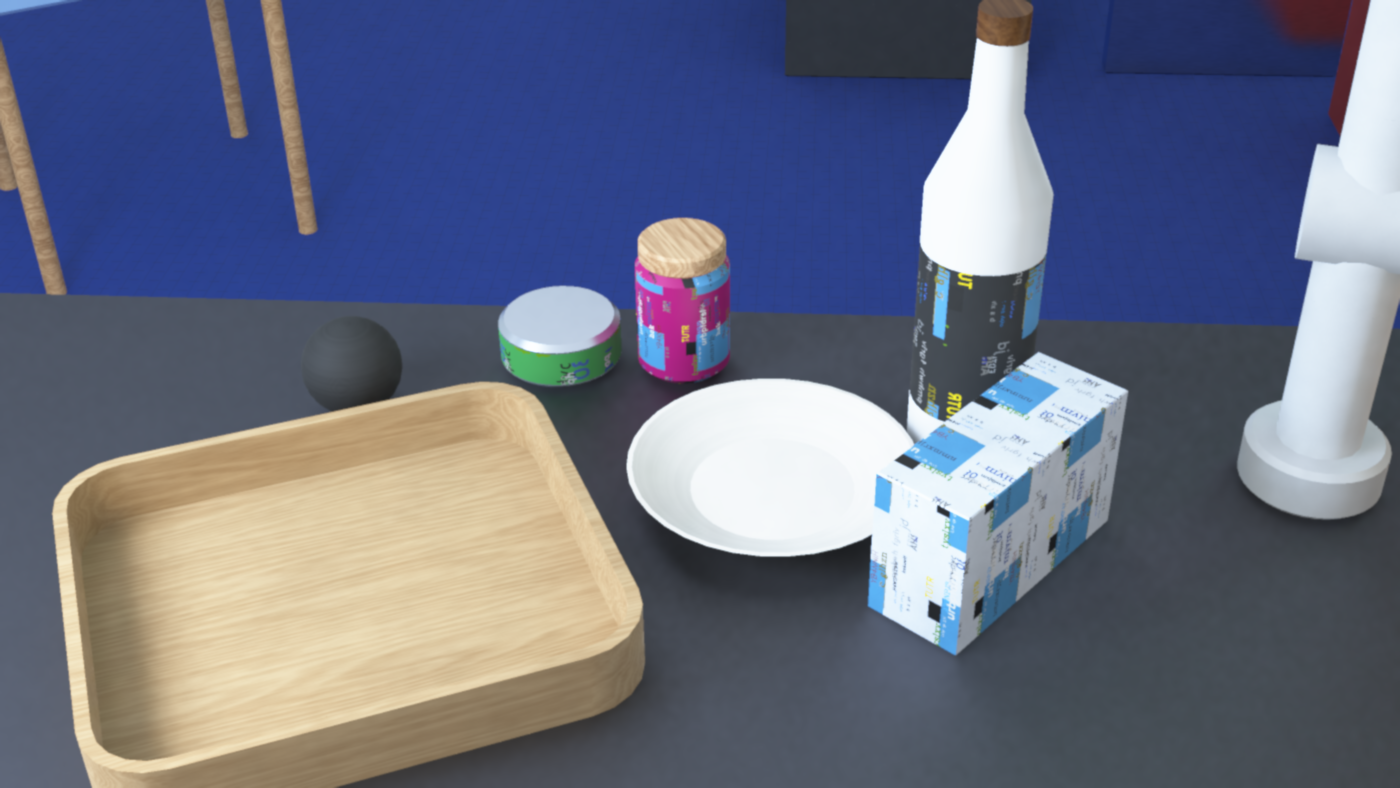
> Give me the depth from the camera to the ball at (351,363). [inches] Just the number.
43.9
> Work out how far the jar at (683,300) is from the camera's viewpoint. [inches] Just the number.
44.9
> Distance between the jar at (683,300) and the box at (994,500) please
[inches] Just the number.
11.9
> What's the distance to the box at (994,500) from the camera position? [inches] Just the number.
36.2
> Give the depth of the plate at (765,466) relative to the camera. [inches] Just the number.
43.3
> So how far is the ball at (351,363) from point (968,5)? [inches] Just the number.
83.0
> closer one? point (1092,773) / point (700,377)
point (1092,773)
